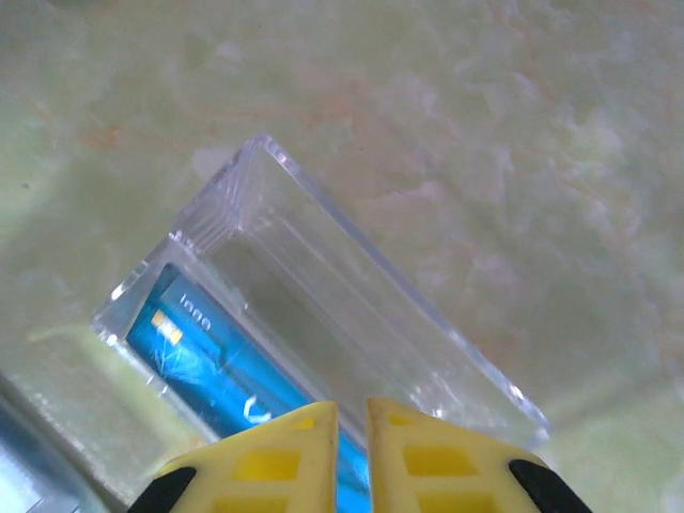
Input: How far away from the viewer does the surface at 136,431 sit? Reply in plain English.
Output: Somewhere near 15.1 cm.
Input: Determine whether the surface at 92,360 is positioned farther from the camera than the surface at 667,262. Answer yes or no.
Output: No.
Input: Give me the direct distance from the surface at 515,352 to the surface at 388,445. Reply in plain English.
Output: About 11.6 cm apart.
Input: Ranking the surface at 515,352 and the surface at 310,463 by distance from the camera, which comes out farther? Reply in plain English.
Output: The surface at 515,352.
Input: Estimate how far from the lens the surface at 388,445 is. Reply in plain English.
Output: The depth is 6.9 cm.
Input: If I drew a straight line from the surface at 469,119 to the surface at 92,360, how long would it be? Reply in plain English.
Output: 17.5 cm or so.
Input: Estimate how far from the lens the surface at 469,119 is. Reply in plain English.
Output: 17.3 cm or so.
